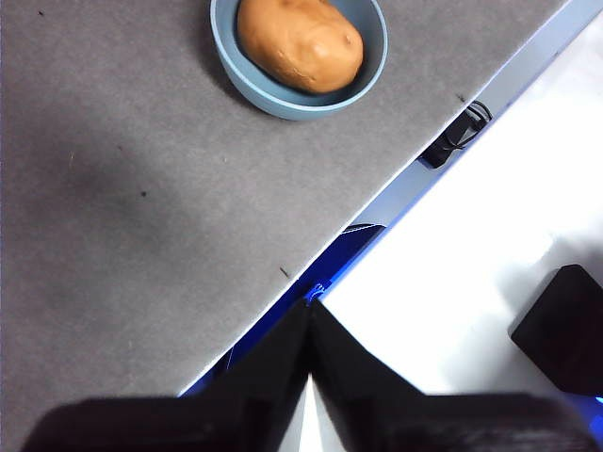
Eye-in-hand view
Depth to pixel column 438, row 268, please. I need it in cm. Roughly 33.3 cm.
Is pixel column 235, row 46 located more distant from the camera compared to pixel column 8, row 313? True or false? true
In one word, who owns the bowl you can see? Unknown
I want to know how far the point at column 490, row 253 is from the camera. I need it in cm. 34.7 cm, roughly.
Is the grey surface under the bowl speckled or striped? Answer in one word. Speckled
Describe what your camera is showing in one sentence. A blue-grey bowl holding a brownish-orange, potato-like object sits on a grey surface, with a white area and a black boxy object beyond its edge and dark gripper parts at the bottom.
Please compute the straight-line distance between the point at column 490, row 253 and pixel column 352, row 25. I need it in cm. Approximately 20.8 cm.
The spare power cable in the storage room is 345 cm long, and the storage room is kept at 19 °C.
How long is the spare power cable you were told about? The spare power cable is 345 cm long.
